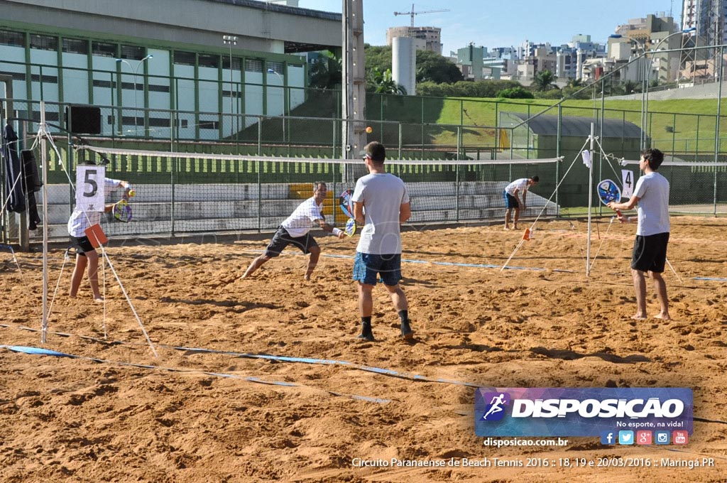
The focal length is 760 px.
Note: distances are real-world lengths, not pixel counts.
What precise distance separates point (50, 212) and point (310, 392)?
11.8 m

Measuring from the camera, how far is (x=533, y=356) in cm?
658

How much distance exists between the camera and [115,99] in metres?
24.9

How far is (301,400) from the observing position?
5.36 metres

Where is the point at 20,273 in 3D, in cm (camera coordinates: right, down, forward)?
(-492, 45, 1093)

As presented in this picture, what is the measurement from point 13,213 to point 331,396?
10.6m

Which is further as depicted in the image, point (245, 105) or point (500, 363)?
point (245, 105)

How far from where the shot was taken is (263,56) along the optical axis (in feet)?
121

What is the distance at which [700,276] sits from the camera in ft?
36.7

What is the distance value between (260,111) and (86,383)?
22565mm

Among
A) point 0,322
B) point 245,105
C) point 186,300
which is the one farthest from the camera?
point 245,105

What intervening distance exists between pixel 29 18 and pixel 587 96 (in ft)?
184

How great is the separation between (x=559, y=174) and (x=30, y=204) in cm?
2104

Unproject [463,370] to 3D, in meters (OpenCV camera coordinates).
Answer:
(0.81, 1.04, 6.12)

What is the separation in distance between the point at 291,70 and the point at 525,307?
106 feet

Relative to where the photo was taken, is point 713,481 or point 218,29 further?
point 218,29

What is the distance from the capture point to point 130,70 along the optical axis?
33094 mm

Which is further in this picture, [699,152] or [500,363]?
[699,152]

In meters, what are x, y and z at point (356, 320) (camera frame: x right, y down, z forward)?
(-0.07, 0.85, 8.16)

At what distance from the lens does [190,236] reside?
16.5m

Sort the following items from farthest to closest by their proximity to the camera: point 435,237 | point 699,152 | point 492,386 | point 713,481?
point 699,152
point 435,237
point 492,386
point 713,481

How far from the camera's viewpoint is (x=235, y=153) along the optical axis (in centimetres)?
2158

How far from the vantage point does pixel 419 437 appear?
4664 millimetres
